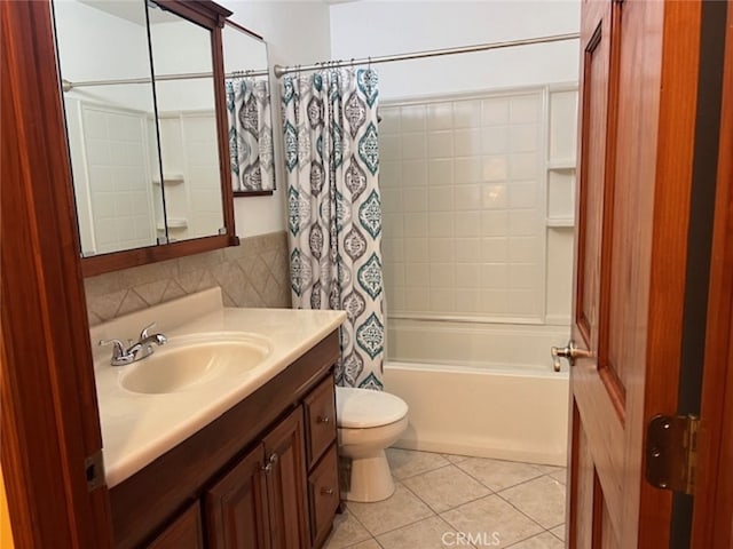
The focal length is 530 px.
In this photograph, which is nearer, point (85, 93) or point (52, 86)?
point (52, 86)

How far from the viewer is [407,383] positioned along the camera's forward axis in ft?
8.92

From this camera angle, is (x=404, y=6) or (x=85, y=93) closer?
(x=85, y=93)

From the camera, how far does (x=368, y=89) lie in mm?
2387

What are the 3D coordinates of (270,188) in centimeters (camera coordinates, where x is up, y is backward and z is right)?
(40, -244, -44)

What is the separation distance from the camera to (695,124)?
0.56 m

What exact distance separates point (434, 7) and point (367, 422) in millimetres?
2331

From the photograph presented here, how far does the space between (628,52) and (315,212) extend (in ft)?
6.07

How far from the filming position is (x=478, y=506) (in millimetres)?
2227

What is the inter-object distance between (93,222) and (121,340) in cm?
35

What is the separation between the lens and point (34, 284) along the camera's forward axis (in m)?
0.58

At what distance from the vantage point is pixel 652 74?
605 mm

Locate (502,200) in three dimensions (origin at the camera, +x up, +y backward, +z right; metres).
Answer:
(0.44, -3.15, 0.81)

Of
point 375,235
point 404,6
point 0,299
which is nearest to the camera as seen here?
point 0,299

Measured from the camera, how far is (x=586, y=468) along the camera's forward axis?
1.12 meters

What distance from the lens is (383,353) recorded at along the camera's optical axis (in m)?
2.55

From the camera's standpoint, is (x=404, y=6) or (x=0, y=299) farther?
(x=404, y=6)

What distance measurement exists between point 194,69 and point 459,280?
6.58 ft

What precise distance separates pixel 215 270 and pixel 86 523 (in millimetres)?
1443

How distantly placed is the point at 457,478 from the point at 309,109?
1.85 metres

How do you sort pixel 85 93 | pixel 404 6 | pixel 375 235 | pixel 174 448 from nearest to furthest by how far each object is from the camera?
pixel 174 448 < pixel 85 93 < pixel 375 235 < pixel 404 6

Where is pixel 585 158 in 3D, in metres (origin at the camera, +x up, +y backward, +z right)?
(0.26, -1.16, 0.48)

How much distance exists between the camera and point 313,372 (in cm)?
174
